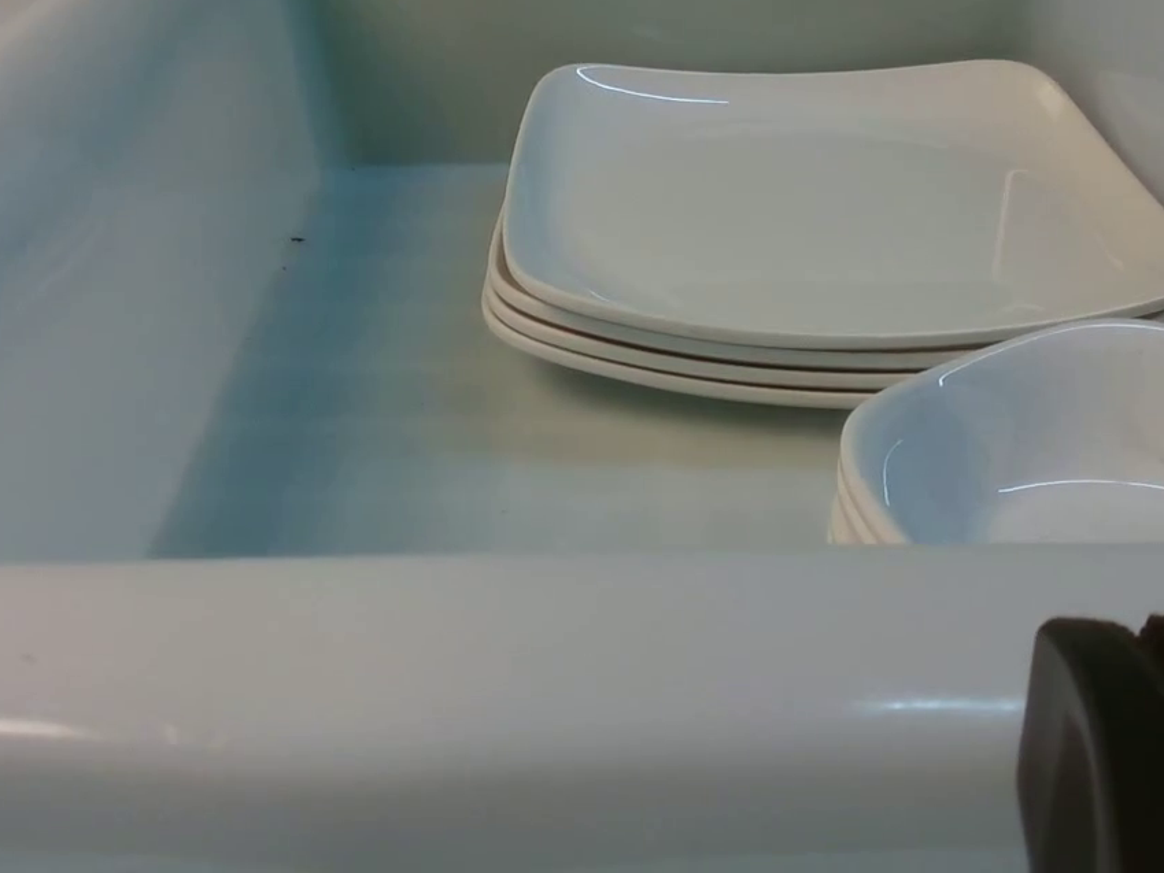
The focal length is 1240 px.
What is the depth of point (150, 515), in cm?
36.3
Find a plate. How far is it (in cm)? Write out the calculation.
Pixel: (856, 210)
Opposite edges: (506, 210), (1157, 203)
Size in pixels = sqrt((1157 - 506)^2 + (210 - 203)^2) = 651 px
Actual size: about 23.4 cm
Depth = focal length * actual size / size in pixels = 1240 * 23.4 / 651 = 44.6 cm
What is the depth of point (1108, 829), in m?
0.09
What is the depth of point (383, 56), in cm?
56.4
